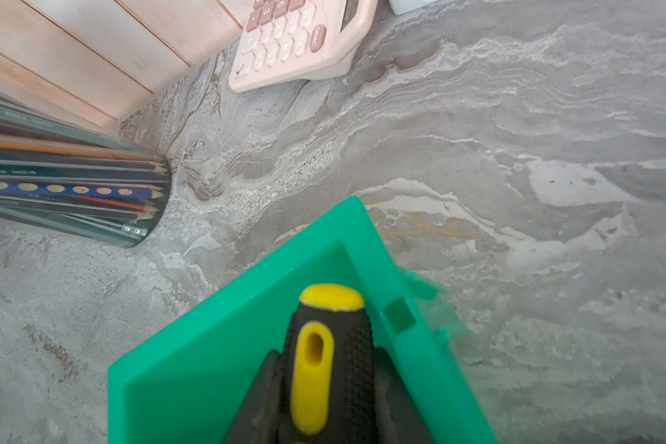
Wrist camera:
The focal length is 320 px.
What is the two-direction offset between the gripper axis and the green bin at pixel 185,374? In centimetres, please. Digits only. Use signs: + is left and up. 5.6, -2.7
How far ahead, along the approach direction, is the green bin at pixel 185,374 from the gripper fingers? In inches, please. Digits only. 0.6
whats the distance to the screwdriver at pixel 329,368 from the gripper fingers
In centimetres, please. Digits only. 2.1
